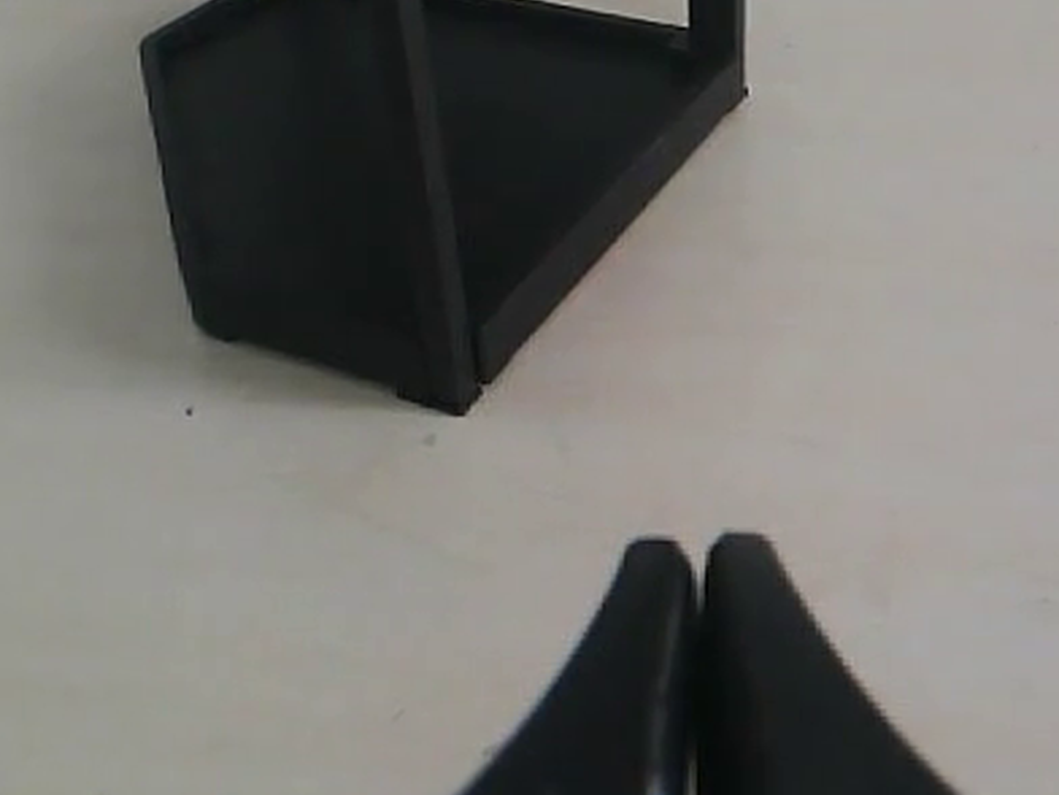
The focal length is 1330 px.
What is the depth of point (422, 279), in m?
0.38
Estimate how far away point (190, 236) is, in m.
0.45
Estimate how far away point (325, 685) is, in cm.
32.5
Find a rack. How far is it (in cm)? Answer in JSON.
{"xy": [403, 158], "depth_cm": 35.7}
